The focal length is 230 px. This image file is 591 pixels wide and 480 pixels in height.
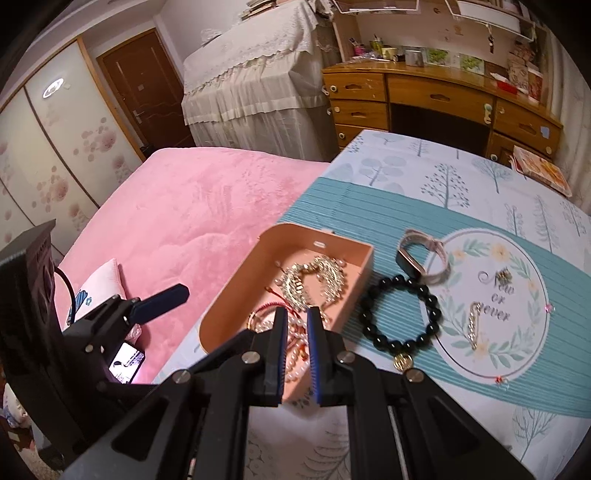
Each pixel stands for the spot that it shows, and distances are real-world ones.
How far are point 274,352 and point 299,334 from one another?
0.144 meters

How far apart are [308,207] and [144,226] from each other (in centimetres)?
74.0

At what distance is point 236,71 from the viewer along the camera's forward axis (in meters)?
1.096

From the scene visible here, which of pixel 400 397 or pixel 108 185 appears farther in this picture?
pixel 108 185

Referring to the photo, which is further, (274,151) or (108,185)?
(108,185)

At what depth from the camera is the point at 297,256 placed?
293 millimetres

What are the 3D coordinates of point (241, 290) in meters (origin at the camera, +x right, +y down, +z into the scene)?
(-0.066, 0.043, 0.263)

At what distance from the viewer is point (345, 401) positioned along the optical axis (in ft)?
0.207

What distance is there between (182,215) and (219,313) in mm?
572

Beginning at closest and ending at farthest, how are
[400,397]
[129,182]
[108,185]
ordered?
[400,397], [129,182], [108,185]

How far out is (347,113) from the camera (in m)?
0.999

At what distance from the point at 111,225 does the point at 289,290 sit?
3.978 feet

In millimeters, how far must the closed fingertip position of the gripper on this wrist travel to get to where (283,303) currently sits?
128

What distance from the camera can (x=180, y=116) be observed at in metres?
2.369

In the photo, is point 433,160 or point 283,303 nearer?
point 283,303

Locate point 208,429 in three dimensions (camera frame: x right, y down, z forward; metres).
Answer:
(-0.023, 0.046, 0.043)

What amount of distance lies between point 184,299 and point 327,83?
3.895 ft

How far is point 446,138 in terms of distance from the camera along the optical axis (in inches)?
29.90

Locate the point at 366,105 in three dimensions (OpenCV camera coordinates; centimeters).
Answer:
(34.4, -72.6, 89.1)

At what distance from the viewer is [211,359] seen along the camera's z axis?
107 mm

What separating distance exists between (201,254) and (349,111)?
3.288 ft

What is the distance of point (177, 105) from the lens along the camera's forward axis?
2255 millimetres

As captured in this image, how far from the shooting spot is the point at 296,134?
119.6 cm

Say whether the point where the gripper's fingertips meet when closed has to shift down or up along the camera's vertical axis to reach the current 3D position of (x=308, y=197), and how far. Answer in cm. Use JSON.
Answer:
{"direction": "up", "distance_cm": 13.0}

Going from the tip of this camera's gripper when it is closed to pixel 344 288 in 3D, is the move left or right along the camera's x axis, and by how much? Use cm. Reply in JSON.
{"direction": "right", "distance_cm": 5.3}

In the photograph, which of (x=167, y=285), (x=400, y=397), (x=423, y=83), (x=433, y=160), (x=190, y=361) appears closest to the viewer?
(x=400, y=397)

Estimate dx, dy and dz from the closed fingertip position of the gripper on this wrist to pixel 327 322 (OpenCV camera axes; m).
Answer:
(0.031, 0.034, 0.096)
